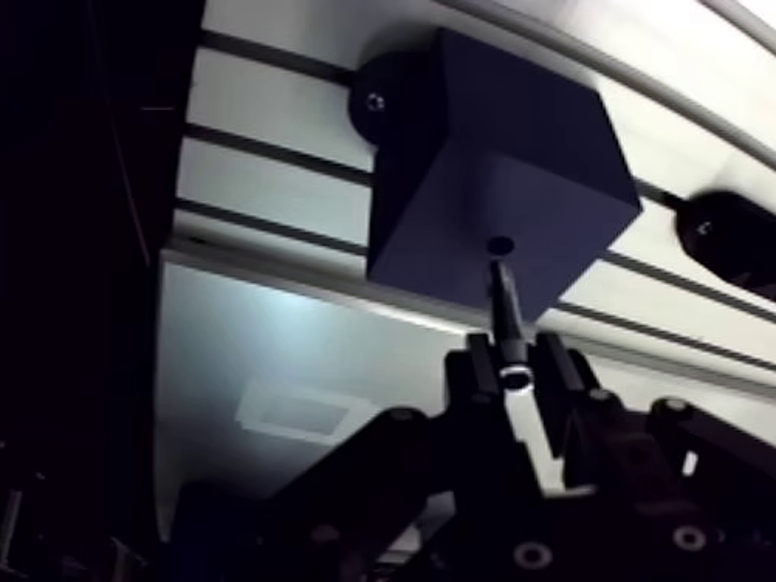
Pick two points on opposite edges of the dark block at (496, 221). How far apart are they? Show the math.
Real size ≈ 9.7 cm
Edges: (474, 305), (538, 67)
Apparent size = sqrt((538 - 474)^2 + (305 - 67)^2) = 246 px
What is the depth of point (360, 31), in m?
0.212
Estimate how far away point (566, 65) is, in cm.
22.1
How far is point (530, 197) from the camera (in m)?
0.188
